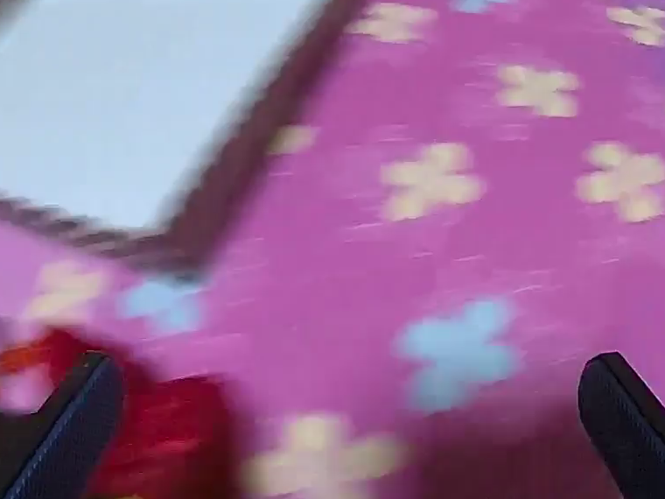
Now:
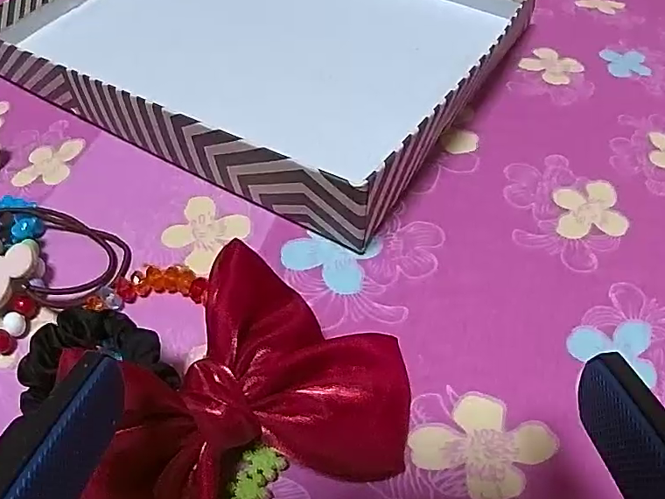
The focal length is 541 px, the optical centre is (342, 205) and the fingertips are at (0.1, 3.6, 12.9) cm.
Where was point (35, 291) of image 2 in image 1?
out of view
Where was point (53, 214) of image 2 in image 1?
out of view
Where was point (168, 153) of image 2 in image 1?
[25, 228]
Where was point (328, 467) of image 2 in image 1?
out of view
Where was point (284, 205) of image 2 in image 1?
[116, 257]
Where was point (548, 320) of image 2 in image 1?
[383, 320]
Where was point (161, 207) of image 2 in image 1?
[31, 279]
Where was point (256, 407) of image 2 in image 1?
[108, 463]
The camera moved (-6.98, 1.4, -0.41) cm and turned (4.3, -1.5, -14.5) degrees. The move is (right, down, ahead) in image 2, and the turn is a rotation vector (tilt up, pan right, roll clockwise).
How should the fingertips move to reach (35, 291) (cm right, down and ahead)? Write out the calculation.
Same point in image 1: out of view, so can't triangulate
Estimated depth ≈ 19.0 cm
Right of the camera ≈ -12.3 cm
Down from the camera ≈ 3.4 cm
From the fingertips = (right, down, depth) − fingertips = (-12.3, 3.4, 19.0) − (0.1, 3.6, 12.9) = (-12.4, -0.2, 6.1) cm
Between the fingers? no
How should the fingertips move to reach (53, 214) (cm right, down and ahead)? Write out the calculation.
Same point in image 1: out of view, so can't triangulate
Estimated depth ≈ 22.3 cm
Right of the camera ≈ -13.3 cm
Down from the camera ≈ 0.4 cm
From the fingertips = (right, down, depth) − fingertips = (-13.3, 0.4, 22.3) − (0.1, 3.6, 12.9) = (-13.4, -3.2, 9.4) cm
Between the fingers? no
